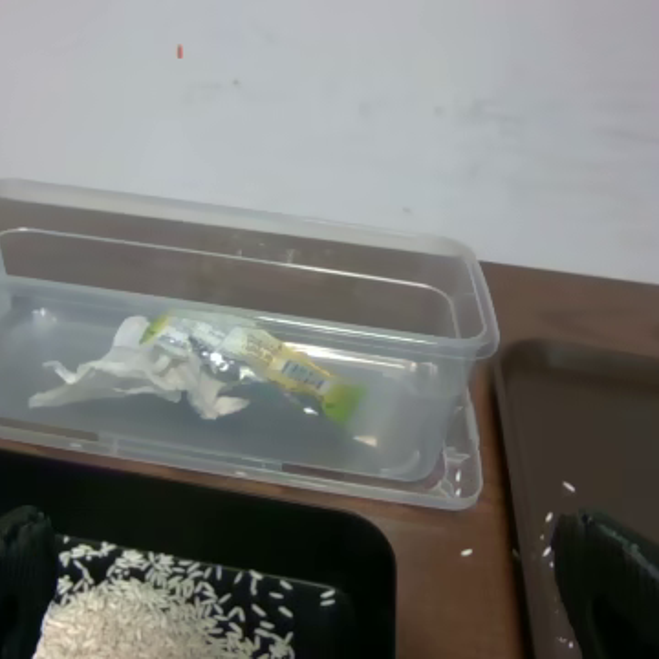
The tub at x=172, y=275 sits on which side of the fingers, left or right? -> left
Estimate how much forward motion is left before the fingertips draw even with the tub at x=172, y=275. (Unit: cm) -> 31 cm
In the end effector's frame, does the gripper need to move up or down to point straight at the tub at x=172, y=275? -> down
